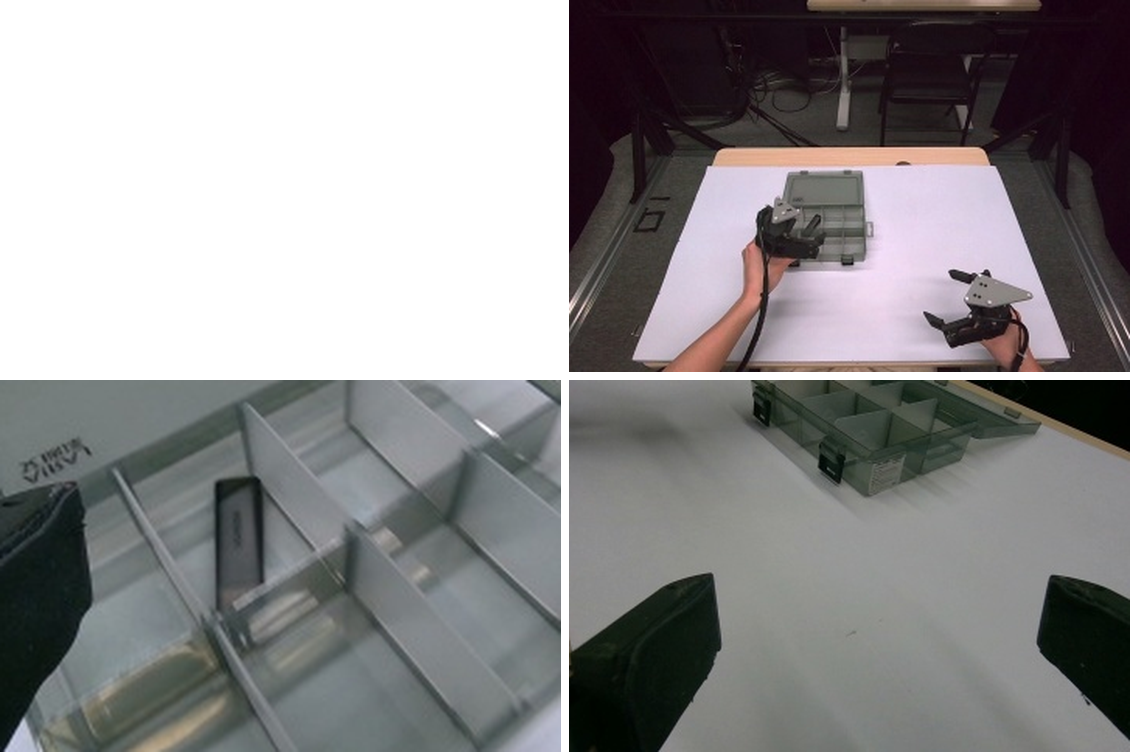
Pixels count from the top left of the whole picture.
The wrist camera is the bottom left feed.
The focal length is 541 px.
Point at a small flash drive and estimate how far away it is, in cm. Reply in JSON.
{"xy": [239, 542], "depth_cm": 19.2}
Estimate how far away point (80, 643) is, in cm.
17.8
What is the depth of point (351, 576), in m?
0.18
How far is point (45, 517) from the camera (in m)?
0.08
